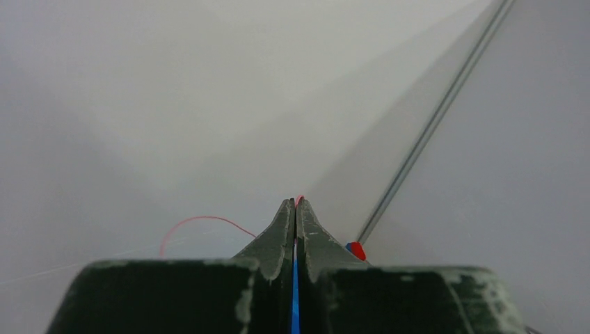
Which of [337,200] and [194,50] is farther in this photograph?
[337,200]

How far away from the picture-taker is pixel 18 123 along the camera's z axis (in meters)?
0.307

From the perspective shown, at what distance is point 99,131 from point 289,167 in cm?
35.4

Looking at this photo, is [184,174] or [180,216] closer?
[184,174]

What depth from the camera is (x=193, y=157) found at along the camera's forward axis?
0.470 m

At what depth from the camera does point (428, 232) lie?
95.1 cm

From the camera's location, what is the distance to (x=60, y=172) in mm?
358

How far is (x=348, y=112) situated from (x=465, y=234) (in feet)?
1.772

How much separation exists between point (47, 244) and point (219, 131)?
0.277 metres

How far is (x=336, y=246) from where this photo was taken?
0.090 meters

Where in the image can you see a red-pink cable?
(207, 217)

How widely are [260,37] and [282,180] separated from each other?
30.7cm

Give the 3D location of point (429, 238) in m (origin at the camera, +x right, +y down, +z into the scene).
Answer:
(0.414, 0.227, 0.950)

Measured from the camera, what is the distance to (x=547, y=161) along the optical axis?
2.378 feet

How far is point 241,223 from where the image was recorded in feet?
2.086

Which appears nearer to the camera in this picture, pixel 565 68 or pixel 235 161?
pixel 235 161

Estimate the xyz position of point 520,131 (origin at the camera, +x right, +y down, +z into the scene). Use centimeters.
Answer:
(56.5, -9.2, 75.9)

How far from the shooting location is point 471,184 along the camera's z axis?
33.50 inches
